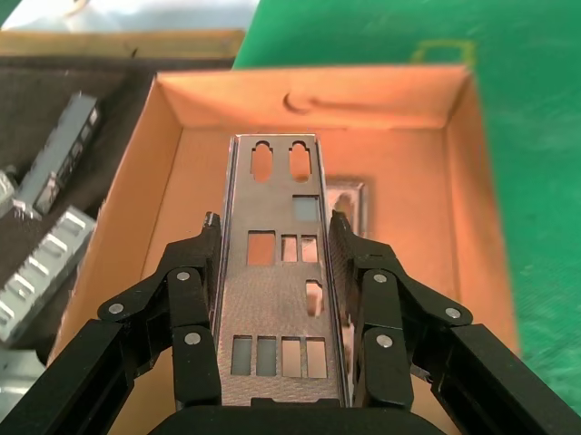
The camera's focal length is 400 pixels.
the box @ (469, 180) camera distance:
20 cm
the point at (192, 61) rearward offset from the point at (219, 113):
15 cm
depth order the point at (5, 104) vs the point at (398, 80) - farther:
The point at (5, 104)
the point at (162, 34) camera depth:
43 cm
